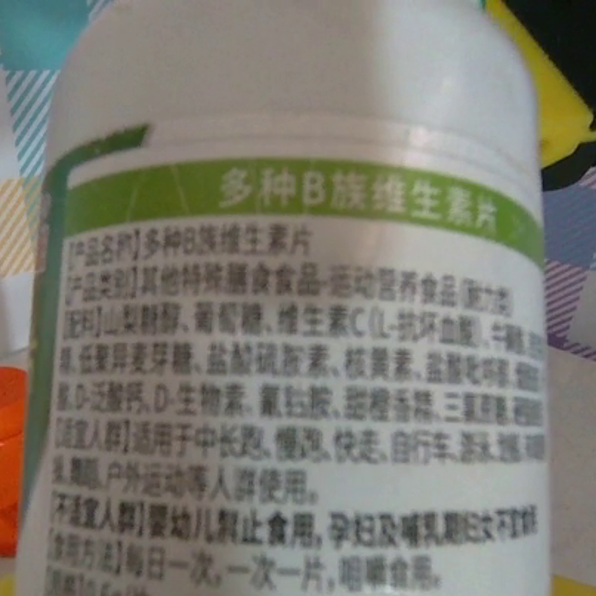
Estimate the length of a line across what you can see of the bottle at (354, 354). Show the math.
True span: about 4.8 cm
Edge pixels: (31, 354), (546, 354)
Span in pixels = 546 - 31 = 515 px
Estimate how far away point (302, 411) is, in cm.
4.1
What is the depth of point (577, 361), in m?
0.622
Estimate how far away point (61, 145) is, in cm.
5.3
